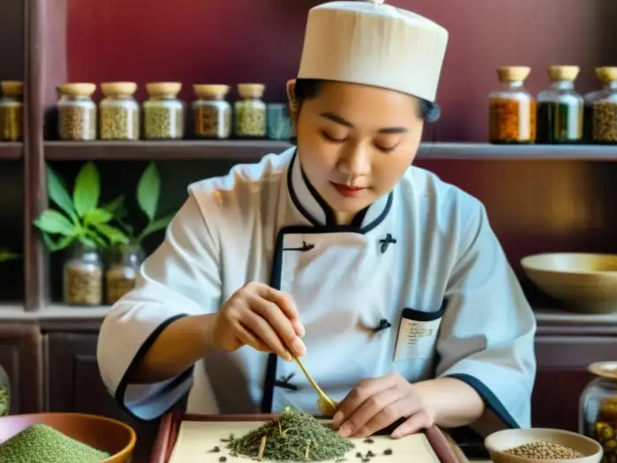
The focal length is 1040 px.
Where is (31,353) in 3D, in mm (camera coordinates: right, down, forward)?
(-798, 350, 2958)

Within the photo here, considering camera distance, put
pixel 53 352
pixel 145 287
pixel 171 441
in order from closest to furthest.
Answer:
pixel 171 441
pixel 145 287
pixel 53 352

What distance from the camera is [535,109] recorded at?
3130mm

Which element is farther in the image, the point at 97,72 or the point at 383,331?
the point at 97,72

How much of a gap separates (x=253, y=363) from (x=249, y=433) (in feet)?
1.69

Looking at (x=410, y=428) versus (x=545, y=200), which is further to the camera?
(x=545, y=200)

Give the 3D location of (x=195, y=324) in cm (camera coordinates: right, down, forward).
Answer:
(-20, 17, 186)

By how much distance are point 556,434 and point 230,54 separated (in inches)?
79.5

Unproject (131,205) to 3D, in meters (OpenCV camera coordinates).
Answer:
(-0.58, -0.09, 3.38)

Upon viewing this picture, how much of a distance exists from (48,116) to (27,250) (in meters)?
0.40

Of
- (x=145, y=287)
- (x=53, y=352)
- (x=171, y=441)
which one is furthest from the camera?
(x=53, y=352)

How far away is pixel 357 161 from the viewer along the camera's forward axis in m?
1.80

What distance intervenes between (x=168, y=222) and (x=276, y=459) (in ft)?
5.77

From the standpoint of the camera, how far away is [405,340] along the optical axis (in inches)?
84.9

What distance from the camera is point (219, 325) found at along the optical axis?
1.72 m

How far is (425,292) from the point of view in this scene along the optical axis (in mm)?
2183

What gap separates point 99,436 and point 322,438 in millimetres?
353

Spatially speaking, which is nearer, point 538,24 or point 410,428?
point 410,428

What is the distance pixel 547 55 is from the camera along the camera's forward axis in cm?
341

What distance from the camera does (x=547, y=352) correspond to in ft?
9.92

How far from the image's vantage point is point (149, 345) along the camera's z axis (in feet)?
6.21

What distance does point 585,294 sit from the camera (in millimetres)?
3031

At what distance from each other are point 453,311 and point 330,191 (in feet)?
1.42
